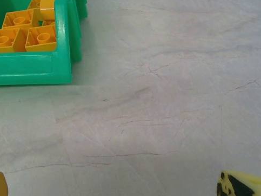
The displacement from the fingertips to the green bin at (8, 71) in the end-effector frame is 9 cm to the left, 1 cm up and 12 cm forward.
